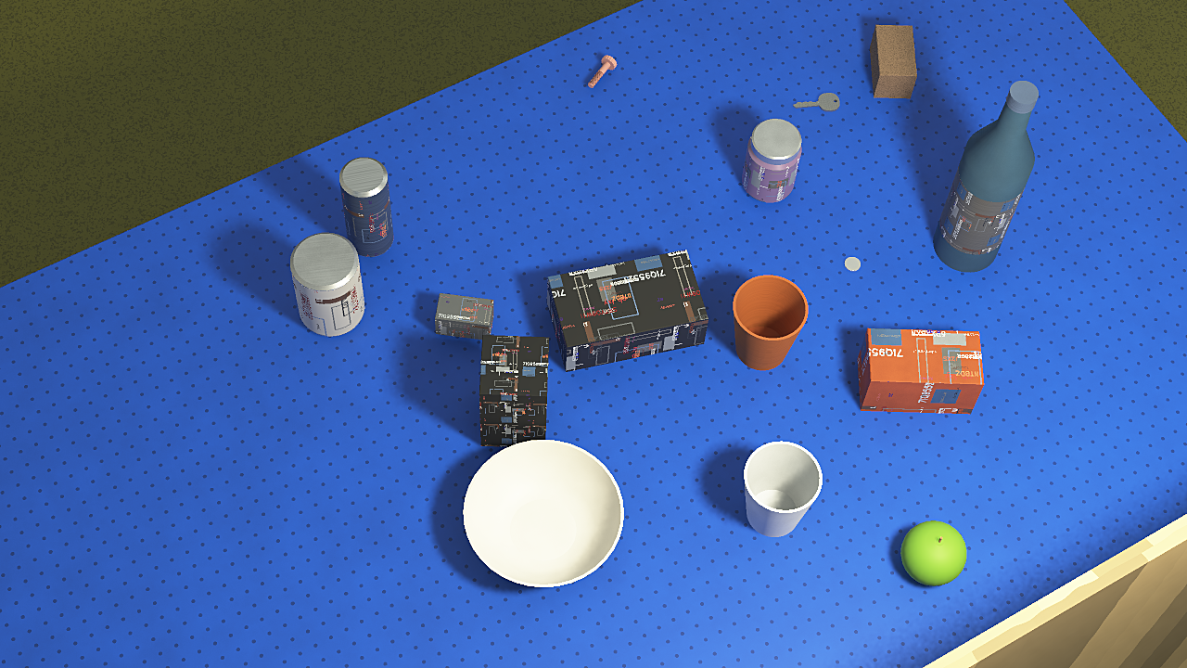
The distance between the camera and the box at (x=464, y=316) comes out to 217 centimeters.
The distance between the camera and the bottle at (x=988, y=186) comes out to 211 centimeters.
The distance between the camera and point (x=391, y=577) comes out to 206 centimeters.
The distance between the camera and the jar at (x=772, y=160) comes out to 222 centimeters.
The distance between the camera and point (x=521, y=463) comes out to 209 centimeters.
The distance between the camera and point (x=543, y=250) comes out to 226 centimeters.
